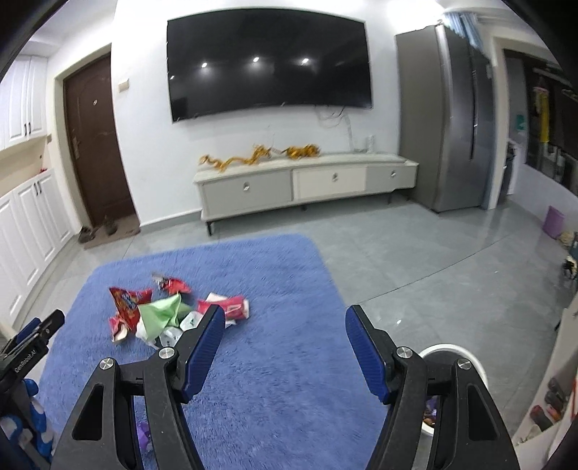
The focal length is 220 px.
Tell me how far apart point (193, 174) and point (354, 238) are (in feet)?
4.061

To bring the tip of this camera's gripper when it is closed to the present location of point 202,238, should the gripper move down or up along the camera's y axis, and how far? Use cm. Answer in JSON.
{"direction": "up", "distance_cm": 12.4}

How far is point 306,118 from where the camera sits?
1.488m

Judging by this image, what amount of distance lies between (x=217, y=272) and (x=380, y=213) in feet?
5.132

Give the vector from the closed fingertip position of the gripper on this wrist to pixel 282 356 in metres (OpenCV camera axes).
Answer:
(-0.005, 0.096, 0.131)

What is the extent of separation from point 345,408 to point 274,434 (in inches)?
3.24

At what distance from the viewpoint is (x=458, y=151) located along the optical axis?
4.220 ft

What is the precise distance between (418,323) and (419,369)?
3.017ft

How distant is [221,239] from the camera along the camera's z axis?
1.450 metres

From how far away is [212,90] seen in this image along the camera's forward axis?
115.3cm

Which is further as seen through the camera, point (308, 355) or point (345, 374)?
point (308, 355)

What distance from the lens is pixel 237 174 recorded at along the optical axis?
132.3 cm

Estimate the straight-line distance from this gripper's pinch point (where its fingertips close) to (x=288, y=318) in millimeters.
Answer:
192

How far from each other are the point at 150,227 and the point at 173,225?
0.211 metres

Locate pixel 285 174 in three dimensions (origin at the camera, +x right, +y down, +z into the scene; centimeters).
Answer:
(-0.1, -51.3, 141.4)

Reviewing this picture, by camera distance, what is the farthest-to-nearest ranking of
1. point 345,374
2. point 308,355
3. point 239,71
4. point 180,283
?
point 239,71, point 180,283, point 308,355, point 345,374

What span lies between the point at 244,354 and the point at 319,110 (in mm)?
1766

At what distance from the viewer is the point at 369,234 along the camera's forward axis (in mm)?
1397

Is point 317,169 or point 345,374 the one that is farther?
point 317,169

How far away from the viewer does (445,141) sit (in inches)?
49.47

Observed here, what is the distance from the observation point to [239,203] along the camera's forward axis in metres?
1.438

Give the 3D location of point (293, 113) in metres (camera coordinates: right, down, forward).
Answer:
(0.059, -1.041, 1.443)

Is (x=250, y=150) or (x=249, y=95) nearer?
(x=249, y=95)

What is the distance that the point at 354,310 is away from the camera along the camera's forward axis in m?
0.106

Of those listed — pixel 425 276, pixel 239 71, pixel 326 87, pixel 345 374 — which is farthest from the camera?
pixel 326 87

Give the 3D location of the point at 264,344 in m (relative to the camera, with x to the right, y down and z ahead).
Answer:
(-0.028, 0.123, 0.277)

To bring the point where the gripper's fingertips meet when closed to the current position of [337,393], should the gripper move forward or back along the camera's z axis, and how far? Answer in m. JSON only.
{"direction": "forward", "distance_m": 0.081}
